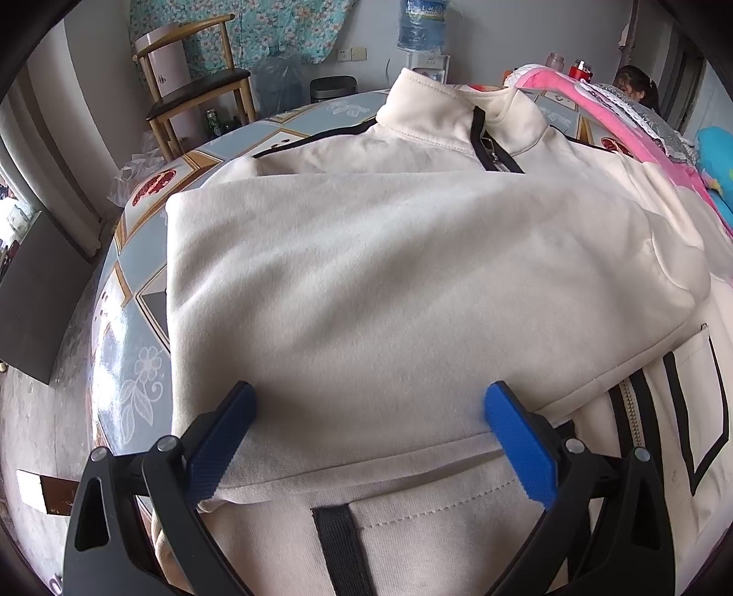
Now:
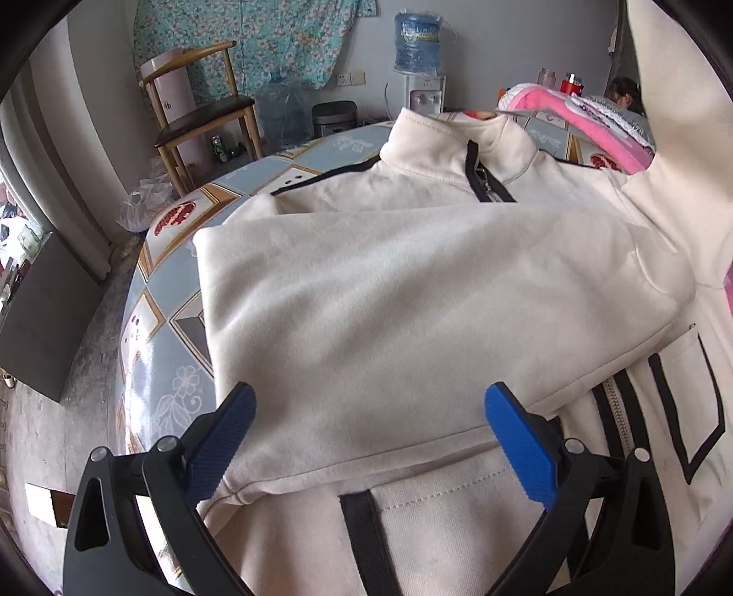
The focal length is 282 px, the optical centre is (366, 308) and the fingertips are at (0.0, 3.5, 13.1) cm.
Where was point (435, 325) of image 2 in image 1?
[431, 305]
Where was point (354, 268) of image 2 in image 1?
[339, 235]
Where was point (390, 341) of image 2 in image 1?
[378, 323]
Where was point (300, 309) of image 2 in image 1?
[271, 282]
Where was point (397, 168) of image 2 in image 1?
[394, 131]
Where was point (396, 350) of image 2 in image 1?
[385, 334]
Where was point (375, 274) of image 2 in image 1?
[363, 242]
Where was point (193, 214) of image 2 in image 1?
[172, 181]
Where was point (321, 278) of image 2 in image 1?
[299, 246]
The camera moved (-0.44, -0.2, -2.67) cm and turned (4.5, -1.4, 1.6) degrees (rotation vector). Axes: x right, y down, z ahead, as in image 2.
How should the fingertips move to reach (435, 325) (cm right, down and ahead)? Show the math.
Same point in image 1: (431, 305)
Lens distortion: small
Corrected for the turn = (431, 305) rotated by (-4.5, 1.4, -1.6) degrees = (439, 325)
Disparity in x = 439 - 435 = 4 px, too small to triangulate
Depth by eye: about 15.0 cm
Right of the camera = (x - centre x) * depth / focal length = (435 - 366) * 15.0 / 282 = 3.7 cm
Down from the camera = (y - centre y) * depth / focal length = (325 - 308) * 15.0 / 282 = 0.9 cm
Offset = (right, down, depth) - fingertips = (3.7, 0.9, 15.0) - (0.0, 3.5, 13.1) = (3.7, -2.6, 1.9) cm
Between the fingers? no
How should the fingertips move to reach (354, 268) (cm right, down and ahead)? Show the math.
Same point in image 1: (339, 235)
Lens distortion: too large to triangulate
Depth by eye: about 16.8 cm
Right of the camera = (x - centre x) * depth / focal length = (354 - 366) * 16.8 / 282 = -0.7 cm
Down from the camera = (y - centre y) * depth / focal length = (268 - 308) * 16.8 / 282 = -2.4 cm
Offset = (right, down, depth) - fingertips = (-0.7, -2.4, 16.8) - (0.0, 3.5, 13.1) = (-0.7, -5.9, 3.7) cm
Between the fingers? no
